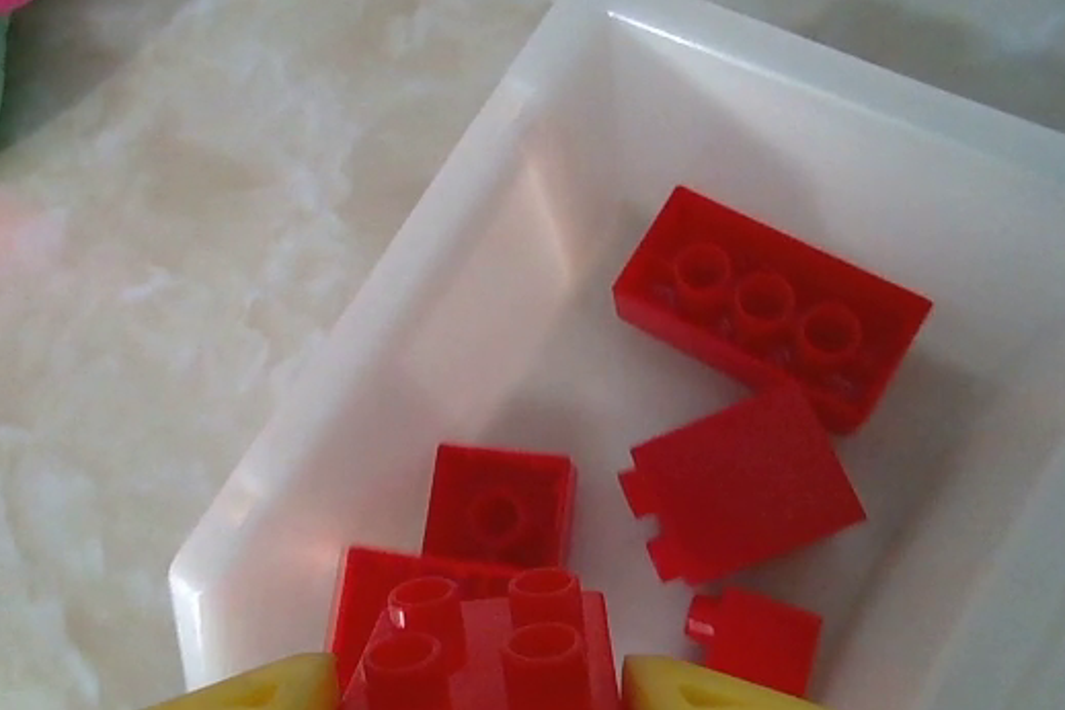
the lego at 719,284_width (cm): 3.4
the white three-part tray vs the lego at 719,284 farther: lego
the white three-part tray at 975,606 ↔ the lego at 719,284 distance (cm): 9.3
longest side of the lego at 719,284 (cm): 6.3
